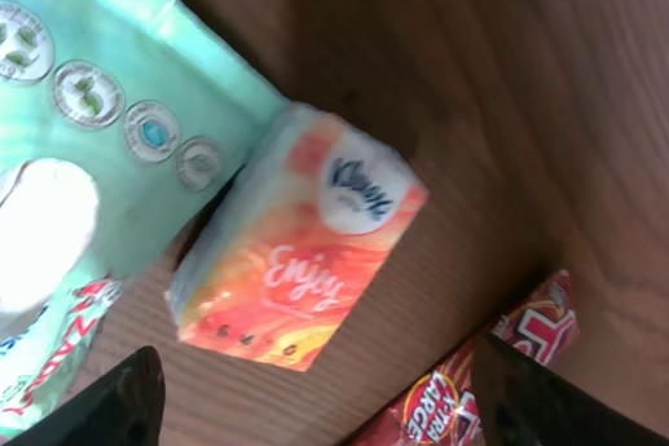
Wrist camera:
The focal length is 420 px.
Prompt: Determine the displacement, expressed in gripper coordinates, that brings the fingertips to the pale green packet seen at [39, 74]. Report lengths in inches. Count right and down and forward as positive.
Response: -2.1, -2.5, 0.6

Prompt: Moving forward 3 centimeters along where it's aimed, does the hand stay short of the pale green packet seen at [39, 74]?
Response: Nope.

